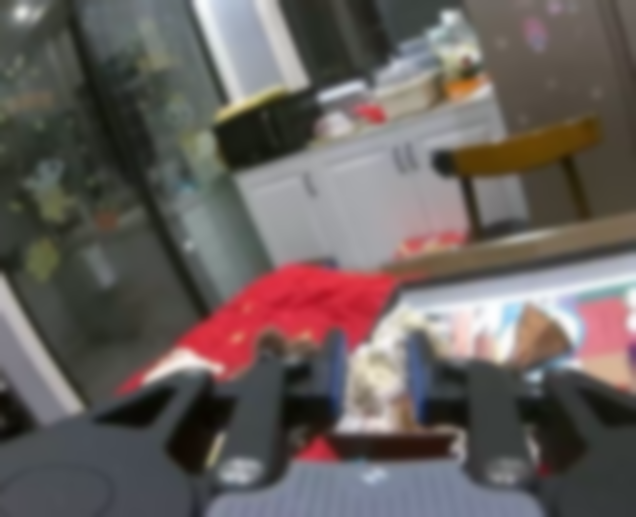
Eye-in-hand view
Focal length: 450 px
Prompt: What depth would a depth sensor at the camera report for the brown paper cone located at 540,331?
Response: Estimated at 325 millimetres.

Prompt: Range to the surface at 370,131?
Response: That's 1871 millimetres.

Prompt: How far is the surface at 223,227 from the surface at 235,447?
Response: Around 2443 millimetres, point to point.

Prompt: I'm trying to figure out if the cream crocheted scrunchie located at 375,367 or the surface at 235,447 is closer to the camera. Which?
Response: The surface at 235,447, it seems.

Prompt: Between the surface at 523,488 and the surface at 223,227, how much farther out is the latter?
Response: Estimated 2397 millimetres.

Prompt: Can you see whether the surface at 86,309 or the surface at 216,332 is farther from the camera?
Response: The surface at 86,309, by depth.

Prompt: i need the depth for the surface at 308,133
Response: I'd estimate 2174 millimetres.

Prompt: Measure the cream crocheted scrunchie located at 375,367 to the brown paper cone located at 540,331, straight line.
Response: It comes to 245 millimetres.

